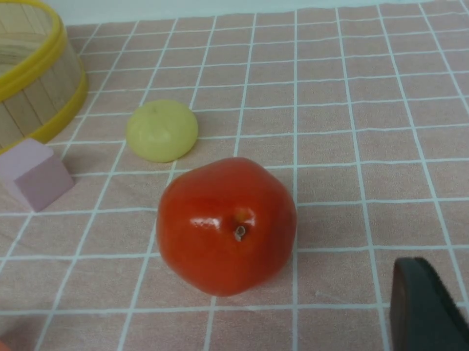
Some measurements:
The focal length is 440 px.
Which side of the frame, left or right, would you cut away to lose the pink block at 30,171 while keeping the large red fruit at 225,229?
left
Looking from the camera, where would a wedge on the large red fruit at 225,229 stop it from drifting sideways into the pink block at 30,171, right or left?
left
